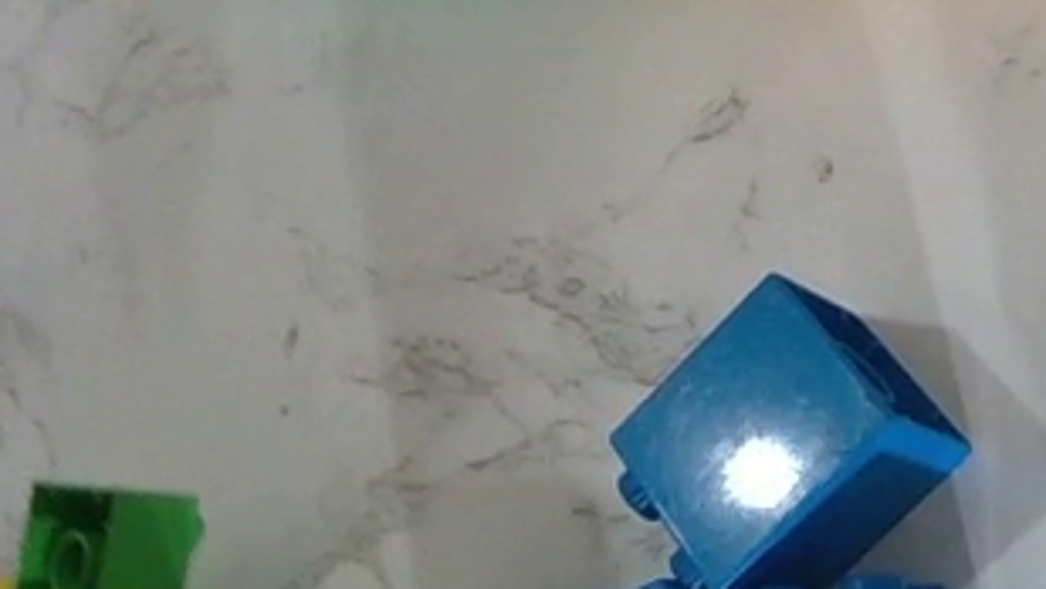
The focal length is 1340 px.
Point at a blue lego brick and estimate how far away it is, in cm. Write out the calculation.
Location: (787, 445)
Opposite edges: (688, 361), (866, 551)
Apparent size = √((866 - 688)² + (551 - 361)²) = 260 px
Real size ≈ 4.1 cm
Depth = focal length · real size / apparent size = 1340 · 4.1 / 260 = 21.1 cm
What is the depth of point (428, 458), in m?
0.272
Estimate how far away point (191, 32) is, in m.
0.364
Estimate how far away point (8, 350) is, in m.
0.367
